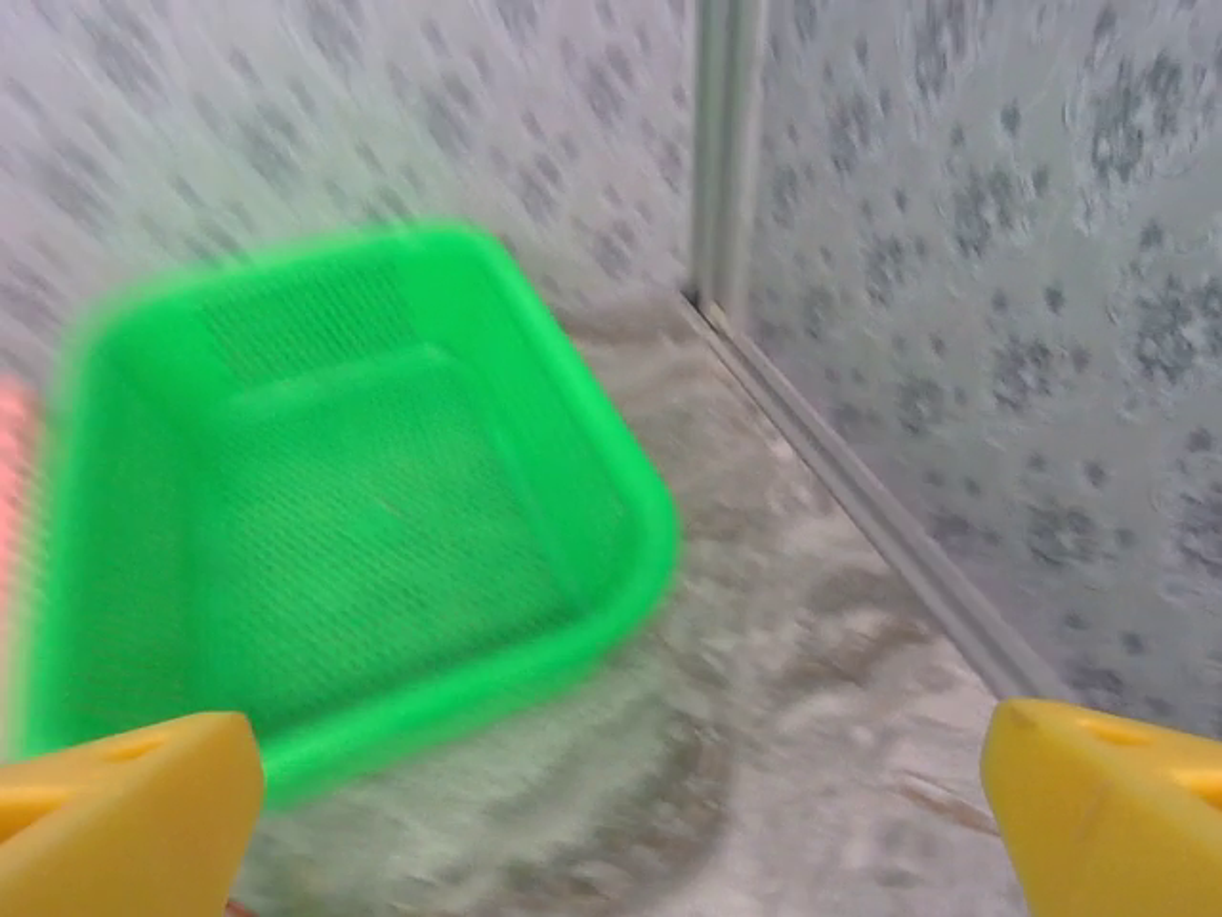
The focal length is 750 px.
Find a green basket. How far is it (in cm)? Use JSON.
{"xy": [354, 511], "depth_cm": 45.6}
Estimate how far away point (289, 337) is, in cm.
52.4
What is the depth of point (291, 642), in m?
0.390
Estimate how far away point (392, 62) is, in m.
0.469
